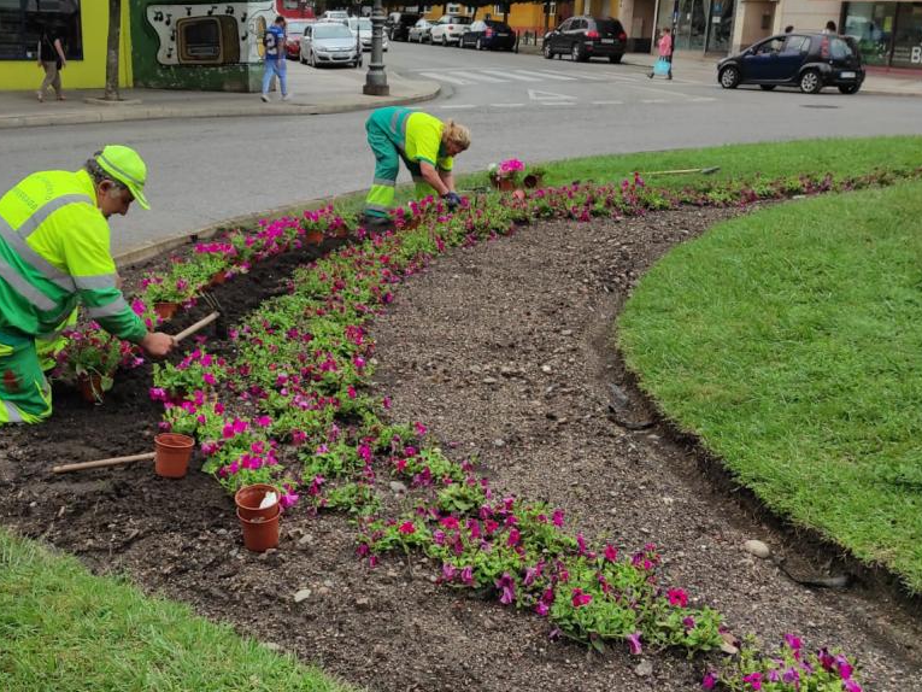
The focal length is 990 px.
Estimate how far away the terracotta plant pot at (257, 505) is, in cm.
374.2
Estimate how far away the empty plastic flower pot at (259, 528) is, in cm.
364.1
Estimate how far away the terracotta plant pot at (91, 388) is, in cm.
493.8
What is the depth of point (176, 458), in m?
4.125
